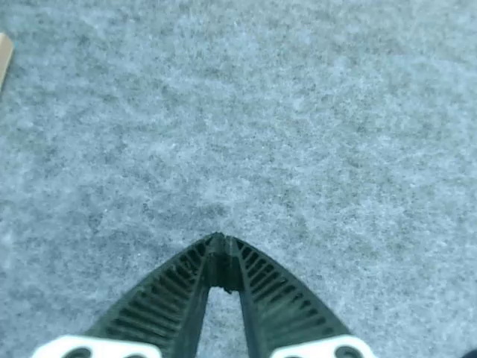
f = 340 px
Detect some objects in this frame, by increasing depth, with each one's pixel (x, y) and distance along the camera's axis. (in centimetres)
1. black object: [165, 310], 8.7 cm
2. light wooden block: [6, 45], 15.0 cm

